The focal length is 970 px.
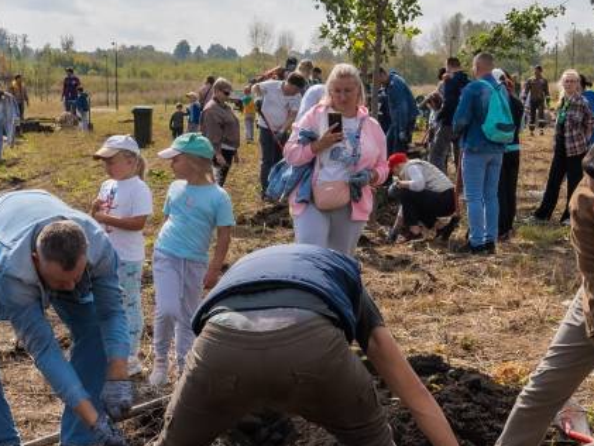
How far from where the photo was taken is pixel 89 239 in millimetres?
4152

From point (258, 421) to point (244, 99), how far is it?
47.6 feet

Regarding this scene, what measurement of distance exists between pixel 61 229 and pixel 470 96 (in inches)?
246

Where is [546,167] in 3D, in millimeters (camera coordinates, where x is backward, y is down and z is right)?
(-18120, -1042, 4666)

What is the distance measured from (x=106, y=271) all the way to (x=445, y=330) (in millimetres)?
3598

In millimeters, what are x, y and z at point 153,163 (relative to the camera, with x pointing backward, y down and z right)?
(-19756, -1221, -2927)

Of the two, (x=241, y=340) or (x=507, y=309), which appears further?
(x=507, y=309)

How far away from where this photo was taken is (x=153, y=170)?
59.7 feet

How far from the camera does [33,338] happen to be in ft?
13.3

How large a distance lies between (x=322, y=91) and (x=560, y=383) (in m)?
3.52

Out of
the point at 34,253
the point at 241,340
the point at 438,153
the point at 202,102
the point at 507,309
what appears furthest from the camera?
the point at 202,102

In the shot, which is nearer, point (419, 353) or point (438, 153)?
point (419, 353)

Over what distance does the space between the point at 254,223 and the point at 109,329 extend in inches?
294

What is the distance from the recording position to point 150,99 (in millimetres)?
51818

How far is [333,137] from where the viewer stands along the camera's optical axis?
628 centimetres

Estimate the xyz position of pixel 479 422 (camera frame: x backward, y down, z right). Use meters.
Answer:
(-5.02, 1.03, 0.94)

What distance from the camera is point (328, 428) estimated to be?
3.27m

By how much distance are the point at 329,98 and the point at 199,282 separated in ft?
4.98

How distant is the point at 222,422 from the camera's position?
3.18 meters

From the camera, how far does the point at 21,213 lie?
13.8 feet

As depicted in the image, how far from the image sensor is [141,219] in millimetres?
5828

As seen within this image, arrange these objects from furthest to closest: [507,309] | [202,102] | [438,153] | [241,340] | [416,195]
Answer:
1. [202,102]
2. [438,153]
3. [416,195]
4. [507,309]
5. [241,340]

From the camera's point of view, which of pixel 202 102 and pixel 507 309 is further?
pixel 202 102
